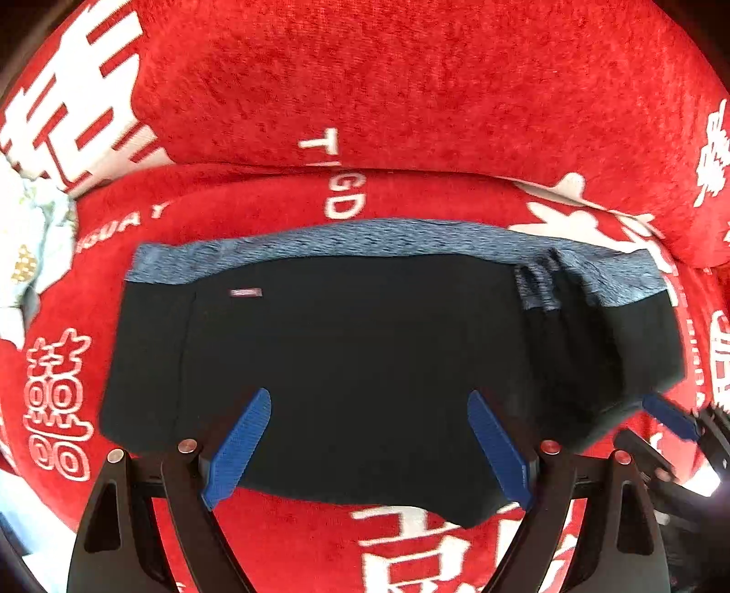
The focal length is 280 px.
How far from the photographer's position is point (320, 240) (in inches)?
9.21

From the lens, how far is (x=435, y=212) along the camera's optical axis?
0.859ft

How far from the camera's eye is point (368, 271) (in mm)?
233

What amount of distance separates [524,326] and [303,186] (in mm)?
253

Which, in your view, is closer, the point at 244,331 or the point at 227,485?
the point at 227,485

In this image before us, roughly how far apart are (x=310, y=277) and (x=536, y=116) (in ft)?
0.933

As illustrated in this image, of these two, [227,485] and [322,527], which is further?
[322,527]

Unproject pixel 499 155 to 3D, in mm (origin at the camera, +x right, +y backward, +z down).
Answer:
(144, -247, -167)

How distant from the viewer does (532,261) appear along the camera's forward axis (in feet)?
0.740

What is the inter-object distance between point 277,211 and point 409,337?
0.602 feet

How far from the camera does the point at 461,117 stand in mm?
219

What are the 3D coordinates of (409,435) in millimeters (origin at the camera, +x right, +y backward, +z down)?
(31, -182, 89)

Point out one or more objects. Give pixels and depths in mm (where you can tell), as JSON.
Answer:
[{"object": "black pants", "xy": [365, 337]}, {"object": "red plush cover", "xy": [411, 91], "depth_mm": 201}, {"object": "blue-grey patterned waistband", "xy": [365, 239], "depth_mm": 233}, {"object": "pale crumpled cloth", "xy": [28, 255]}]

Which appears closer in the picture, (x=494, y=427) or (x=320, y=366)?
(x=494, y=427)

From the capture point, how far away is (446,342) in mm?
208

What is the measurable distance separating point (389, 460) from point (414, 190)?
24.7 centimetres

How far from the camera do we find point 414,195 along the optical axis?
267mm

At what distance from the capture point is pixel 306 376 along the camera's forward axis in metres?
0.202
